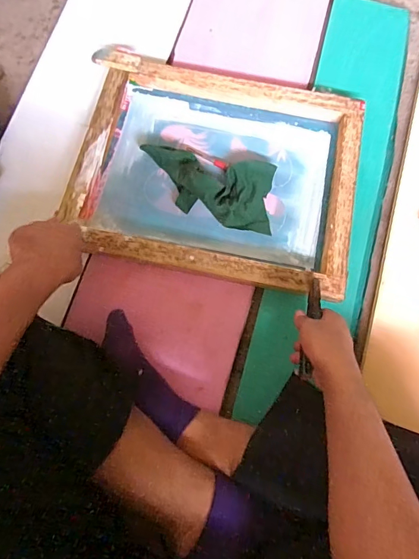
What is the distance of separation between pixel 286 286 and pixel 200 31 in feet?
1.743

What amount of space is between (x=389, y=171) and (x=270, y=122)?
23.4 centimetres

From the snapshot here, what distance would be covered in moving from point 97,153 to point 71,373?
0.358 m

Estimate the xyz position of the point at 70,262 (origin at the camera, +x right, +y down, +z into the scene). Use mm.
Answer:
(-178, -24, 517)

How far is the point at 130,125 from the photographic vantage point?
0.712 m

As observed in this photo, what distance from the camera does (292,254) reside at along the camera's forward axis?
0.676 m

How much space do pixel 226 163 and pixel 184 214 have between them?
0.381ft

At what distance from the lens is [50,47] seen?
2.406 feet

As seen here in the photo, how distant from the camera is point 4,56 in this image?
74.5 cm

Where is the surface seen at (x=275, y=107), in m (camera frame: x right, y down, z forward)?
(0.120, -0.317, 0.704)

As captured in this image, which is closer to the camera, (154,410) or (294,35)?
(154,410)

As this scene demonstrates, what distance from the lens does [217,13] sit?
29.90 inches

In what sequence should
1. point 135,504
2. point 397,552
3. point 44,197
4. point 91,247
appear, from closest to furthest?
1. point 397,552
2. point 135,504
3. point 91,247
4. point 44,197

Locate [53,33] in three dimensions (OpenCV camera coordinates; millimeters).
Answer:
(-306, -483, 739)

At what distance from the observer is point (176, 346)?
65.2cm

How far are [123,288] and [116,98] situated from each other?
33.9 centimetres

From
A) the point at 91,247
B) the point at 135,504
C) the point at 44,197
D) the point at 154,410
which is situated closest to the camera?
the point at 135,504

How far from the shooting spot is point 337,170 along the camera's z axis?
67.8 cm

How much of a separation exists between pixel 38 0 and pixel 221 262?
0.672 meters

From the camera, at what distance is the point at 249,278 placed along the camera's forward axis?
25.16 inches

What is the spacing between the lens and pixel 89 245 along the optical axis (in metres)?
0.629

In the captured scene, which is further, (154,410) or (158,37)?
(158,37)

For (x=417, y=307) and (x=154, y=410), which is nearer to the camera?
(x=154, y=410)
